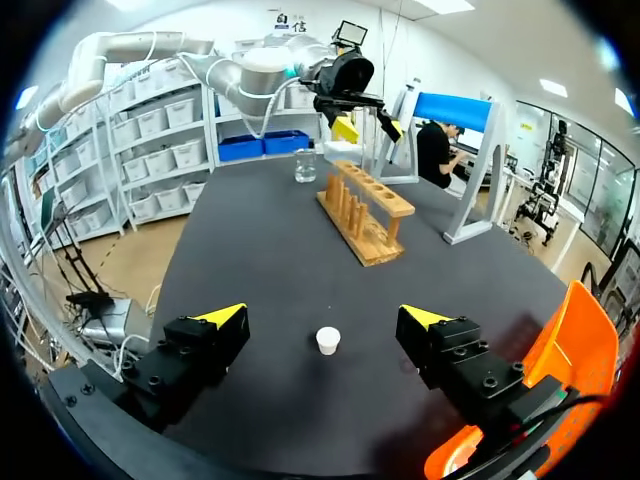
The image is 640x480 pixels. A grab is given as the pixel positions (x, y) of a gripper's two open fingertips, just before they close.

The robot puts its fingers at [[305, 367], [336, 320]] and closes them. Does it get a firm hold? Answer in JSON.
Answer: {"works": true}

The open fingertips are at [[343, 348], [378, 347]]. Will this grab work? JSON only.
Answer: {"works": false, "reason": "finger_hits_object"}

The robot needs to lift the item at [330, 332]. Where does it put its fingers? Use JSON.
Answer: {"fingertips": [[306, 344], [349, 346]]}

